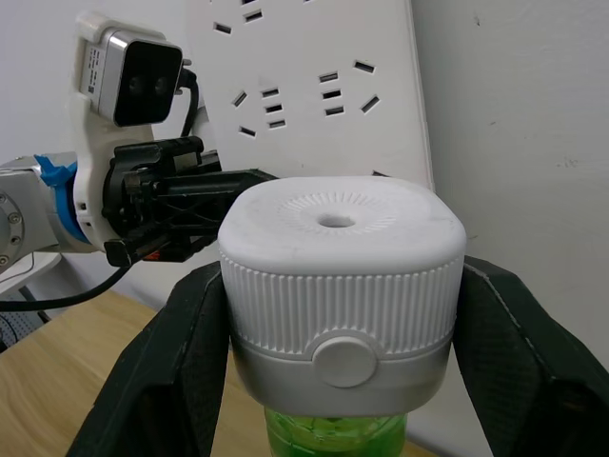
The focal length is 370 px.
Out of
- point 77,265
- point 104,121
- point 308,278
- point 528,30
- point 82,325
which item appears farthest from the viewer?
point 77,265

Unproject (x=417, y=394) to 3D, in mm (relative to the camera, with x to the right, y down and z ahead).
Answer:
(25, 37, 82)

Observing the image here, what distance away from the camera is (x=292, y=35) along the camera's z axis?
0.148 meters

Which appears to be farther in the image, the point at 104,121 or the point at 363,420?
the point at 104,121

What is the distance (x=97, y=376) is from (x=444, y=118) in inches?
18.41

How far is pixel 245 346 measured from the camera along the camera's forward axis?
8.2cm

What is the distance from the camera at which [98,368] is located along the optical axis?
447mm

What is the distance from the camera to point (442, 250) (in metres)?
0.073

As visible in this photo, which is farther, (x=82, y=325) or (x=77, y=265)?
(x=77, y=265)

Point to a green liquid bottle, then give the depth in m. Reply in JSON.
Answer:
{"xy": [333, 434], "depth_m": 0.090}

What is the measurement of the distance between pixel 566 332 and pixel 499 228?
0.133m

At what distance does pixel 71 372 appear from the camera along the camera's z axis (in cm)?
45.0

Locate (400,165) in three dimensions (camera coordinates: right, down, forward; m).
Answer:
(0.040, -0.027, 0.159)

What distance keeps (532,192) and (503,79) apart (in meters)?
0.053

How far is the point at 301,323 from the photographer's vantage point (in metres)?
0.074

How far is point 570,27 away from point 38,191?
0.251m

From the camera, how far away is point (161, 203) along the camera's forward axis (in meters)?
0.167

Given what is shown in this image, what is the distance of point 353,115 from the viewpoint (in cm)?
15.4
